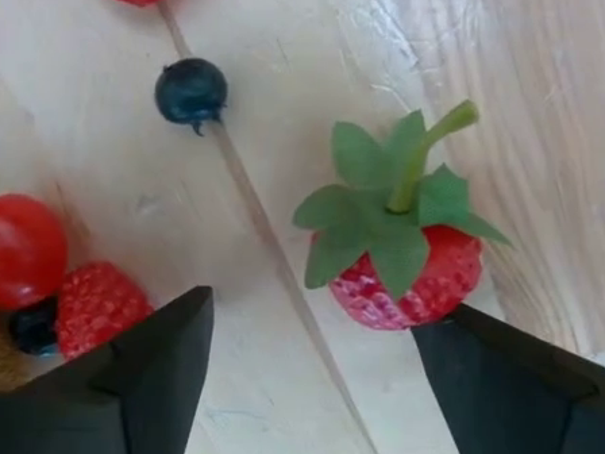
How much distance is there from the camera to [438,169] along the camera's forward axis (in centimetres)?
8.8

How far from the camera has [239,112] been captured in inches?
3.40

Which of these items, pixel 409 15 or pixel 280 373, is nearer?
pixel 409 15

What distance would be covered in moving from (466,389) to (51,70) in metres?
0.101

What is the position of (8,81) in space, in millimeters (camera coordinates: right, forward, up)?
(-58, 83, 29)

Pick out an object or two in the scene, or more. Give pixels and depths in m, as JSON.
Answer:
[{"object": "leafy strawberry", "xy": [403, 277], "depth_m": 0.076}, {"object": "cherry", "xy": [2, 249], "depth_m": 0.086}, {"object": "raspberry", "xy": [99, 307], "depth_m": 0.091}]

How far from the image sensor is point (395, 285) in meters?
0.076

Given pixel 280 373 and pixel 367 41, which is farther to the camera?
pixel 280 373

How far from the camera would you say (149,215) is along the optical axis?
0.301 feet

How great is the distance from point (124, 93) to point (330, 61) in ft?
0.133

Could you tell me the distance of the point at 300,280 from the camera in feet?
0.318

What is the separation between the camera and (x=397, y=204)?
8.1 centimetres

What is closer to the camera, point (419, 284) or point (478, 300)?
point (419, 284)

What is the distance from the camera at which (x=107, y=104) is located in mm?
85

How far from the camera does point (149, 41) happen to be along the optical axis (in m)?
0.082

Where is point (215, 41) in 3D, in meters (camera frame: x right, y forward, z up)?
(-0.017, 0.082, 0.035)

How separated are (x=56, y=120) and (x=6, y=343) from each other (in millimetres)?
51

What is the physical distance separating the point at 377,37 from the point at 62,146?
0.066 metres
